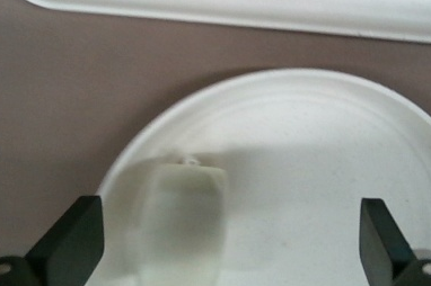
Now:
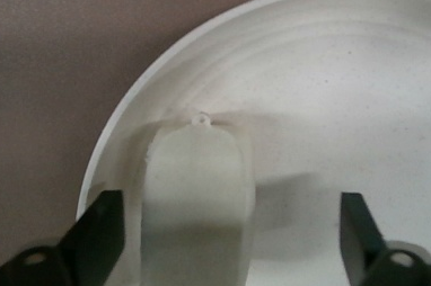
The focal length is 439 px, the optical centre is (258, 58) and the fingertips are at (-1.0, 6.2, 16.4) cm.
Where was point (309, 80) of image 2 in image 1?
[273, 132]
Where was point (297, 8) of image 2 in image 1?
[270, 82]
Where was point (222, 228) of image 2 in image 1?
[204, 244]
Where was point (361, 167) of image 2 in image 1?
[307, 200]
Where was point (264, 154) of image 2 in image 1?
[234, 187]
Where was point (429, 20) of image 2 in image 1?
[365, 96]
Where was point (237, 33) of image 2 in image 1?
[222, 97]
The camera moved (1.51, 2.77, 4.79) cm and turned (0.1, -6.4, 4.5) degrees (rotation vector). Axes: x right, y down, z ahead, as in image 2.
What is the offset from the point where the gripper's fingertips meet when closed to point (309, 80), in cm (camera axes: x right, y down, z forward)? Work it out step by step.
In image 1: (273, 132)
Lens distortion: small
With the camera's turn undone = (273, 132) rotated by (-0.1, 6.4, -4.5) degrees = (328, 130)
Disparity in y = 130 - 80 = 50 px
Pixels from centre = 130 - 58 = 72 px
Depth = (focal length * move down - pixels from centre * move ahead) / disparity = (439 * 2.77 - 72 * 4.79) / 50 = (1216.03 - 344.88) / 50 = 871.15 / 50 = 17.4 cm
Right of the camera = (x - centre x) * depth / focal length = (309 - 258) * 17.4 / 439 = 2.0 cm
Down from the camera = (y - centre y) * depth / focal length = (80 - 58) * 17.4 / 439 = 0.9 cm
From the fingertips = (right, down, depth) - fingertips = (2.0, 0.9, 17.4) - (-1.0, 6.2, 16.4) = (3.0, -5.3, 1.0) cm
Is that point where the fingertips would close? no
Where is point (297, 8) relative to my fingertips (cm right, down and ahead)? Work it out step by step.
In image 1: (270, 82)
Lens distortion: small
With the camera's turn undone = (270, 82) rotated by (-0.1, 6.4, -4.5) degrees = (321, 80)
Disparity in y = 80 - 8 = 72 px
Pixels from centre = 80 - 58 = 22 px
Depth = (focal length * move down - pixels from centre * move ahead) / disparity = (439 * 2.77 - 22 * 4.79) / 72 = (1216.03 - 105.38) / 72 = 1110.65 / 72 = 15.4 cm
Right of the camera = (x - centre x) * depth / focal length = (297 - 258) * 15.4 / 439 = 1.4 cm
Down from the camera = (y - centre y) * depth / focal length = (8 - 58) * 15.4 / 439 = -1.8 cm
From the fingertips = (right, down, depth) - fingertips = (1.4, -1.8, 15.4) - (-1.0, 6.2, 16.4) = (2.4, -8.0, -1.0) cm
Is that point where the fingertips would close? no
